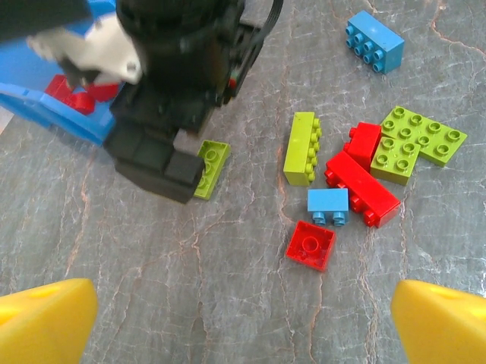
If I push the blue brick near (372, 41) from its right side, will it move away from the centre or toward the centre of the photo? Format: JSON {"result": "toward the centre"}
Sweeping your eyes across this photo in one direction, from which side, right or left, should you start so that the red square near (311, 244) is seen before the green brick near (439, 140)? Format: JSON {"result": "left"}
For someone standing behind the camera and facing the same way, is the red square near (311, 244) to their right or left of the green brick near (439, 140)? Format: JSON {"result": "left"}
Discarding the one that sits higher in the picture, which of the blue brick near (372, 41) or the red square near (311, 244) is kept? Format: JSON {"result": "the red square"}
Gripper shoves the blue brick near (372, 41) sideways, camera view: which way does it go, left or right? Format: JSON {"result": "right"}
